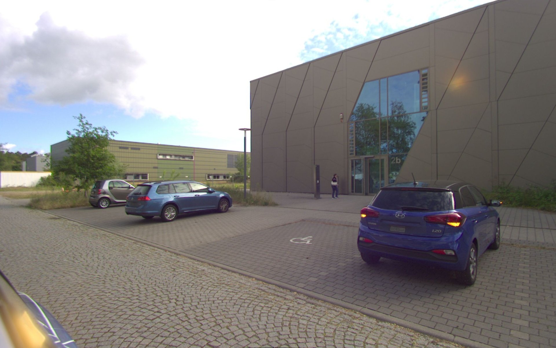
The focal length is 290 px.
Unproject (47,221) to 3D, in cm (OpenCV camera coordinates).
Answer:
(-871, 183, 1113)

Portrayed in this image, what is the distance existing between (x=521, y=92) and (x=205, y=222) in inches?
622

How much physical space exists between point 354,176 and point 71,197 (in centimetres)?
2005

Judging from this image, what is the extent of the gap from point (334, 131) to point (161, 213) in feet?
45.5

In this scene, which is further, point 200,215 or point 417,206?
point 200,215

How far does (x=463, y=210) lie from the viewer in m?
4.14

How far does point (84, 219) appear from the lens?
473 inches

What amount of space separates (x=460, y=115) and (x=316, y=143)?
9216 mm

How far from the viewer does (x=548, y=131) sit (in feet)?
43.4

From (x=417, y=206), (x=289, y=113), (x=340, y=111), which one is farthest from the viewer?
(x=289, y=113)

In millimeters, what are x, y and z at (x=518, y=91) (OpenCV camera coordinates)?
(11828, -3825, 13959)

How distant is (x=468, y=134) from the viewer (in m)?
15.3

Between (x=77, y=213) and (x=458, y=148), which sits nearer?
(x=77, y=213)

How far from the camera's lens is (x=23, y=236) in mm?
8017

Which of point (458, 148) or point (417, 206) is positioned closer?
point (417, 206)

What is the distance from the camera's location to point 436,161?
16270mm

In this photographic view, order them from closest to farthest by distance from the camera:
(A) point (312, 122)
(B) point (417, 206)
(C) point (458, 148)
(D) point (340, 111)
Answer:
(B) point (417, 206) < (C) point (458, 148) < (D) point (340, 111) < (A) point (312, 122)

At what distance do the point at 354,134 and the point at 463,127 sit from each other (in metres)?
6.27

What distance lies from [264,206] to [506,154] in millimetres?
12236

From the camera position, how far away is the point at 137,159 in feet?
235

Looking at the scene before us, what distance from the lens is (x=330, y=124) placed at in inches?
820

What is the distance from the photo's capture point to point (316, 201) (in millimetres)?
16395

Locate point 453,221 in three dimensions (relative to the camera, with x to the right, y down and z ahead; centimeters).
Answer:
(251, 66, 405)
